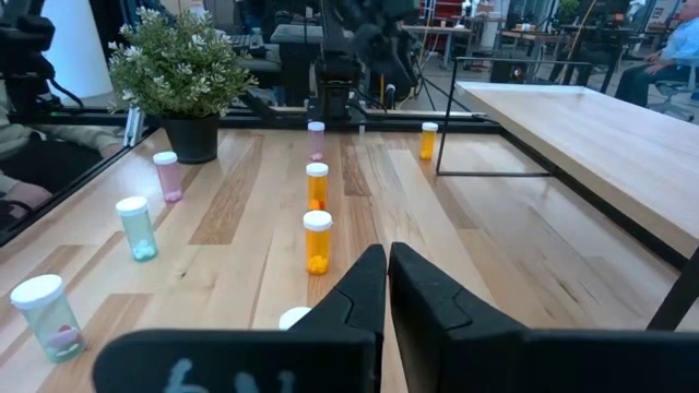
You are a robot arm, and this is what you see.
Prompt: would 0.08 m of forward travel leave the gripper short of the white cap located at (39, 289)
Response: Yes.

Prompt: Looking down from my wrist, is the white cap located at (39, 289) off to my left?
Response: Yes.

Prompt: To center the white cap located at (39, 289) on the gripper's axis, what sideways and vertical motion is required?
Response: Left 0.220 m, down 0.082 m.

